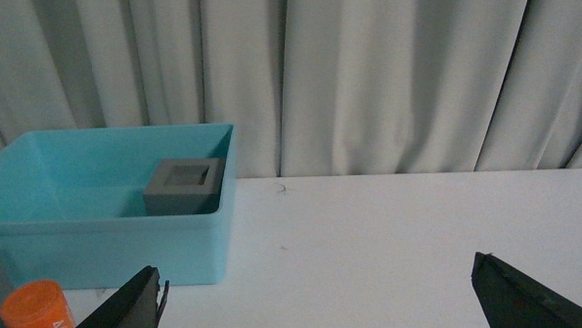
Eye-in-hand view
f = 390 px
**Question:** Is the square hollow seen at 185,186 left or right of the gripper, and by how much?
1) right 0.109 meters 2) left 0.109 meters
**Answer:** 2

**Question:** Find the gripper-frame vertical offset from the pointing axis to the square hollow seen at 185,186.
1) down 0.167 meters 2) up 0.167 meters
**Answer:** 1

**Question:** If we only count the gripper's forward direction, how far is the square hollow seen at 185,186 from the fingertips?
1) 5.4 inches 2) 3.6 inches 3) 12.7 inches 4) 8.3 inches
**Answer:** 3

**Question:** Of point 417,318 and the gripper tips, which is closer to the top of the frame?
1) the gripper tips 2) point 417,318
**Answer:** 1

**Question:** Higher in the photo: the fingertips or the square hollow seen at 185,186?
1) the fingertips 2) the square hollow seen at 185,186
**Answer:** 2

